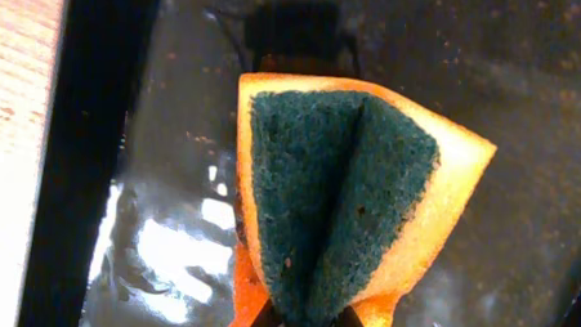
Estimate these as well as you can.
<question>What's the distance from my viewpoint to the folded sponge at x=335, y=195?
[A] 16.1 centimeters
[B] 29.3 centimeters
[C] 8.8 centimeters</question>
<answer>[C] 8.8 centimeters</answer>
<question>Report the point-to-point distance between the spot at x=117, y=173 and the folded sponge at x=335, y=195.
[A] 8.8 centimeters
[B] 18.7 centimeters</question>
<answer>[A] 8.8 centimeters</answer>
<question>Which is further into the scene, the spot at x=153, y=121 or the spot at x=326, y=250?
[A] the spot at x=326, y=250
[B] the spot at x=153, y=121</question>
<answer>[B] the spot at x=153, y=121</answer>
<question>Along the viewing direction, how far away is the spot at x=196, y=189?
[A] 9.2 centimeters
[B] 14.7 centimeters
[C] 23.4 centimeters
[D] 5.8 centimeters</question>
<answer>[B] 14.7 centimeters</answer>
<question>For this image, determine the depth of the spot at x=151, y=36.
[A] 13.3 centimeters
[B] 25.6 centimeters
[C] 49.3 centimeters</question>
<answer>[A] 13.3 centimeters</answer>
